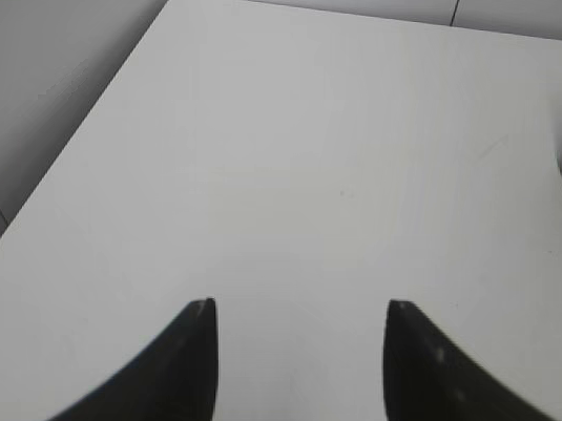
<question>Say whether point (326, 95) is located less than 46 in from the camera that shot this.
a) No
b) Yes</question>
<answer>b</answer>
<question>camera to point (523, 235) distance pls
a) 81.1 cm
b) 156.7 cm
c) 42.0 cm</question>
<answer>c</answer>
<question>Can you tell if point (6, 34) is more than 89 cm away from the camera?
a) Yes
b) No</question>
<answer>b</answer>
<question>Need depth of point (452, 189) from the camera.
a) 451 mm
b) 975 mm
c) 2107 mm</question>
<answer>a</answer>
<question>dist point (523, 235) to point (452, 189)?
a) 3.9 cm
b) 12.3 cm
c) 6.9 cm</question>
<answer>c</answer>
